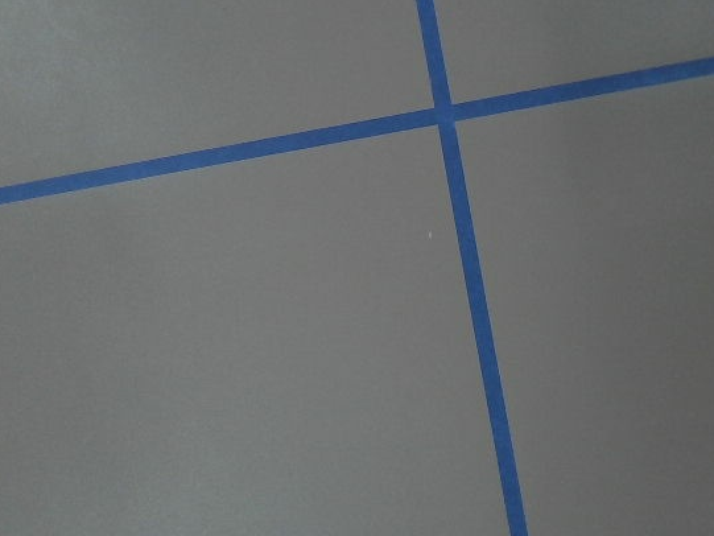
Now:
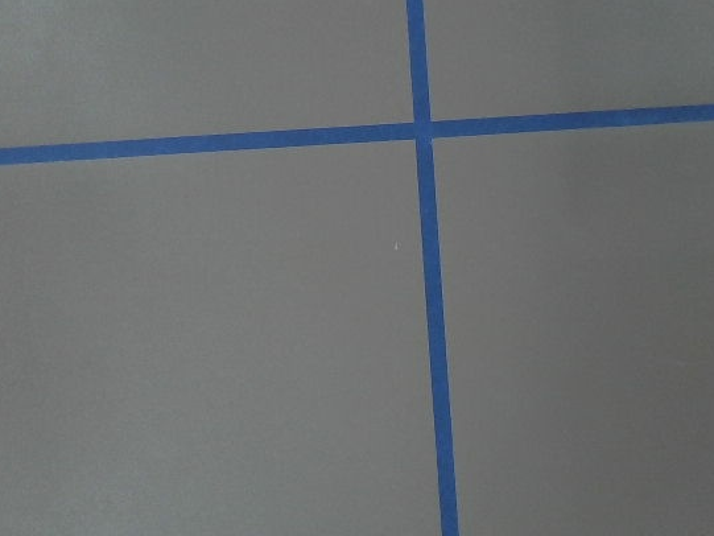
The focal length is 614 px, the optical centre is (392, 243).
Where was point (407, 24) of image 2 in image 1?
[417, 9]
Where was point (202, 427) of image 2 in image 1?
[258, 434]
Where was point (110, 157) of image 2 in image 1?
[139, 178]
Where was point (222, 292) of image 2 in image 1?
[262, 299]
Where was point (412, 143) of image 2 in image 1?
[435, 129]
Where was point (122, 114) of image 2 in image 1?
[145, 134]
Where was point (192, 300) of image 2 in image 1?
[234, 310]
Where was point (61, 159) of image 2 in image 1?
[92, 185]
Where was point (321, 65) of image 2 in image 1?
[335, 61]
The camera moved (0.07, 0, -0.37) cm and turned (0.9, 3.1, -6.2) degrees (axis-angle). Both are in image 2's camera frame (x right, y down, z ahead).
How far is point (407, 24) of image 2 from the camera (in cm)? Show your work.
Same point in image 1: (417, 9)
Lens distortion: small
With the camera's turn undone = (417, 9) rotated by (-0.9, -3.1, 6.2) degrees = (408, 23)
Disparity in x = 408 − 407 = 1 px, too small to triangulate
Estimated depth ≈ 36.1 cm
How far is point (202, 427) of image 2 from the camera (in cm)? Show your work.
Same point in image 1: (258, 434)
Lens distortion: small
With the camera's turn undone = (258, 434) rotated by (-0.9, -3.1, 6.2) degrees = (201, 430)
Disparity in y = 430 − 427 = 3 px, too small to triangulate
Estimated depth ≈ 35.6 cm
